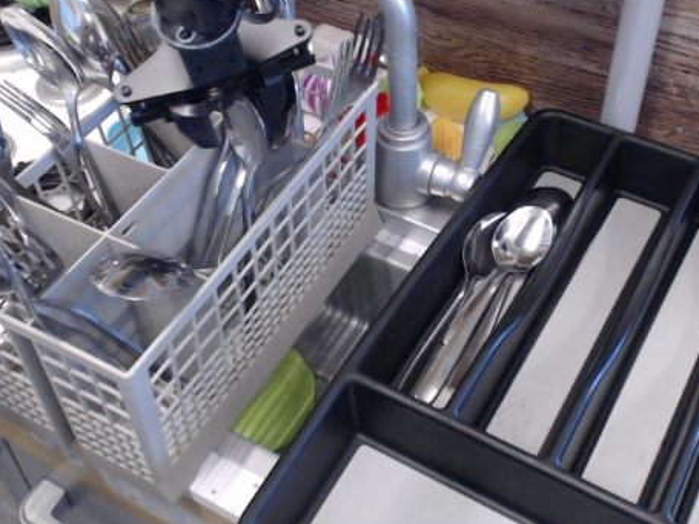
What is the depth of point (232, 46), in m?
0.447
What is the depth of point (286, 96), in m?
0.501
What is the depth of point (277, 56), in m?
0.482
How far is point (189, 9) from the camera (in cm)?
40.8
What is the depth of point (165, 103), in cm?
48.1
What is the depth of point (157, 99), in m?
0.482
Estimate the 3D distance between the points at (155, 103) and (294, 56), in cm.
7.5
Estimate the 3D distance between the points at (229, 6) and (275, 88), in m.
0.070
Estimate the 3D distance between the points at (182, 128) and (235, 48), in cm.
6.3
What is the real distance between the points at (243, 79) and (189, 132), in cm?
4.1
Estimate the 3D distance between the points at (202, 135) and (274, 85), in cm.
5.1
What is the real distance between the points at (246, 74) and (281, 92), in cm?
2.1
